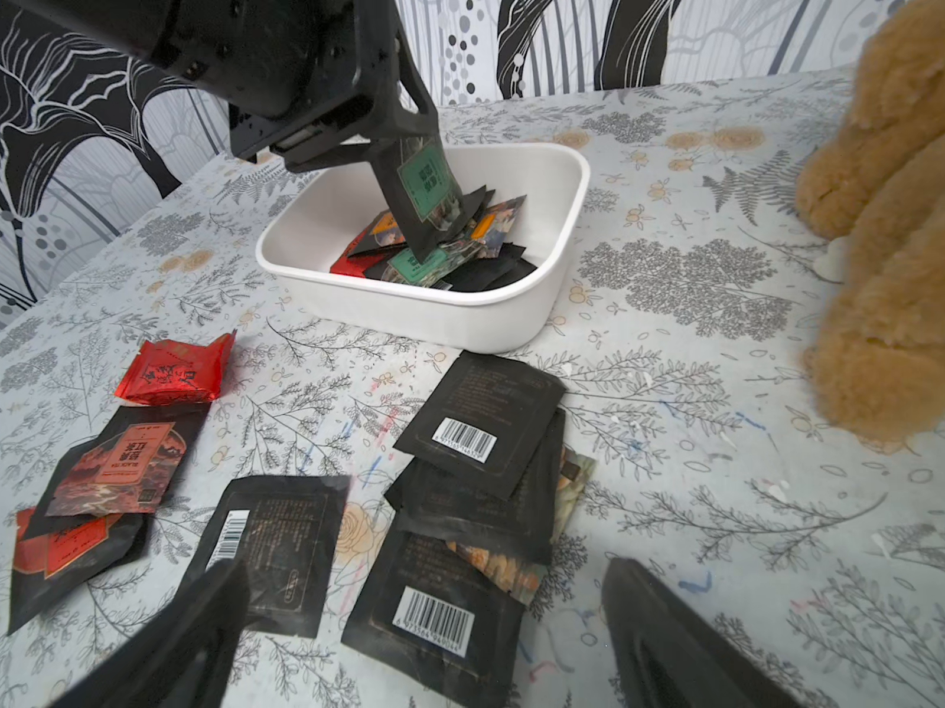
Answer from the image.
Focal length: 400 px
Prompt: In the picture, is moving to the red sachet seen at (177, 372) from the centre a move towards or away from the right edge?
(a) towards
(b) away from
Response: (b) away from

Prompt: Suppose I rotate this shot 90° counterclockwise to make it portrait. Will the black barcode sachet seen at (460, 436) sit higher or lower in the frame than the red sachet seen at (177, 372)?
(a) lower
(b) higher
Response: (b) higher

